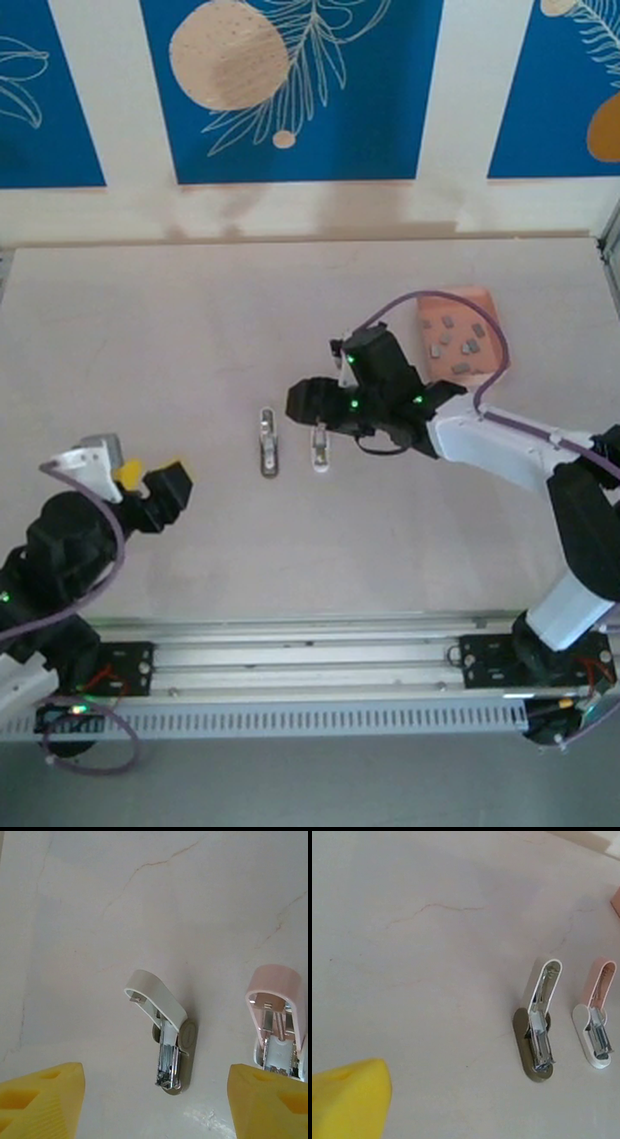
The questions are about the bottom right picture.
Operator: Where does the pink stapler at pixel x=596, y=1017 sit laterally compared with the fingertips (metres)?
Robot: Right 0.086 metres
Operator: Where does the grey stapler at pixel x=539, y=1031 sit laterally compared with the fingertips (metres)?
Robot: Right 0.022 metres
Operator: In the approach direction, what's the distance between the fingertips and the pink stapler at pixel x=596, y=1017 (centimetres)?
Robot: 21.8 centimetres
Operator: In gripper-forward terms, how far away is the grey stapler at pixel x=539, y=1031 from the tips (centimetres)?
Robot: 17.1 centimetres
